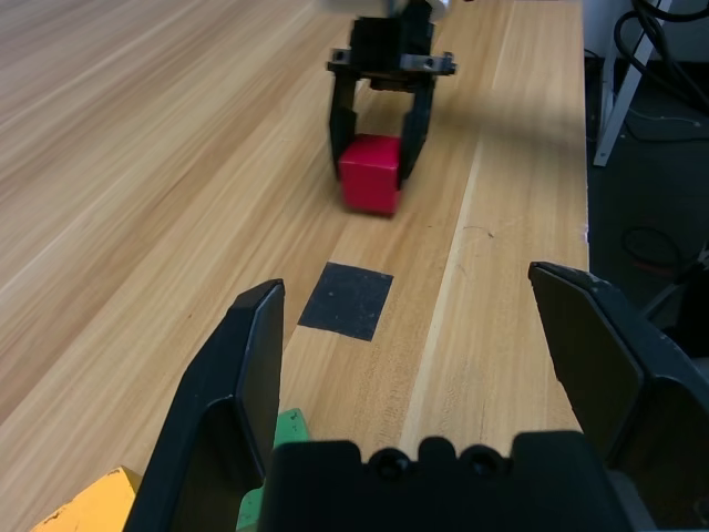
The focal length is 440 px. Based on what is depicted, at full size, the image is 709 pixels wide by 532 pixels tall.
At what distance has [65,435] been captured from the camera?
0.791 ft

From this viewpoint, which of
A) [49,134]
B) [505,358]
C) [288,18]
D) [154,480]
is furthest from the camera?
[288,18]

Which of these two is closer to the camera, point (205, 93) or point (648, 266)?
point (205, 93)

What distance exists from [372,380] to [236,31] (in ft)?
1.699

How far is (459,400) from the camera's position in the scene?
237mm

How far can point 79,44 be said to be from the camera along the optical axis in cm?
56.3

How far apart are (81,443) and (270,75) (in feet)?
1.317

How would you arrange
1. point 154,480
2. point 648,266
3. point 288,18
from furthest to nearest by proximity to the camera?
1. point 648,266
2. point 288,18
3. point 154,480

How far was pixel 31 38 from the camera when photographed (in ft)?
1.933

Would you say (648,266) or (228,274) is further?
(648,266)

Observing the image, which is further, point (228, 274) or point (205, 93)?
point (205, 93)

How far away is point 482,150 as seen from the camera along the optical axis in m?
0.379

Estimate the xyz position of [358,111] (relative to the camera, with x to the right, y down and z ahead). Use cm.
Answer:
(0.3, -15.5, 43.0)

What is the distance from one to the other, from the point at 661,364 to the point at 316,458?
0.060 m

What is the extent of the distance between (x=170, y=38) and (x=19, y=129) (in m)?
0.219

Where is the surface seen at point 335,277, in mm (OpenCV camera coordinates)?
(-14, 6, 301)

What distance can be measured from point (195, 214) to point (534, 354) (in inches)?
10.64

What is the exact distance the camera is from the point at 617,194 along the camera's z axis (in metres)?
1.347

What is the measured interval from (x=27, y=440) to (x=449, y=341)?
0.244m

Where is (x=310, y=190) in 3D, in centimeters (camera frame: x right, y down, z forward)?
(-3.7, -6.5, 36.1)

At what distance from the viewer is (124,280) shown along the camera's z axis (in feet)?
1.029

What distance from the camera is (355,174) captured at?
1.018 feet

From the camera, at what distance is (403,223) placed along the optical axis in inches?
12.99
